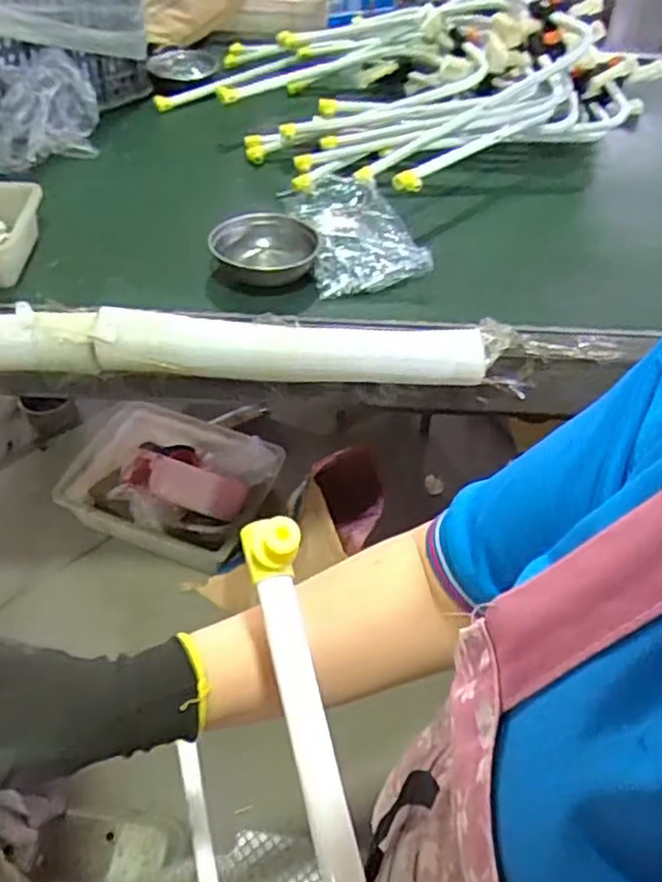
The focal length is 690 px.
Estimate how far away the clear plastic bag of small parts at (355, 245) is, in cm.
105.3
